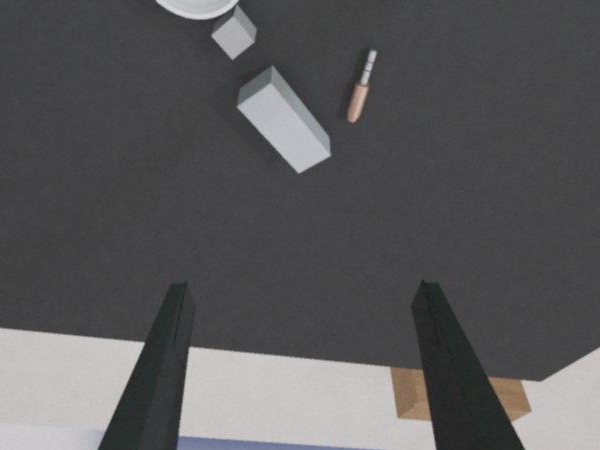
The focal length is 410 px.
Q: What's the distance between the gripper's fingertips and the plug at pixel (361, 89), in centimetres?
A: 26.7
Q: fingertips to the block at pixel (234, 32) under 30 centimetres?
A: Yes
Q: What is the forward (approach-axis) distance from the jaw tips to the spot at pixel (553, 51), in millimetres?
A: 260
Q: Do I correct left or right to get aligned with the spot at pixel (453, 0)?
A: right
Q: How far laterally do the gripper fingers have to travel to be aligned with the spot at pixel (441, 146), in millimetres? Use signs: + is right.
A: 147
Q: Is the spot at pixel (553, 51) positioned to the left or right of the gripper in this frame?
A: right
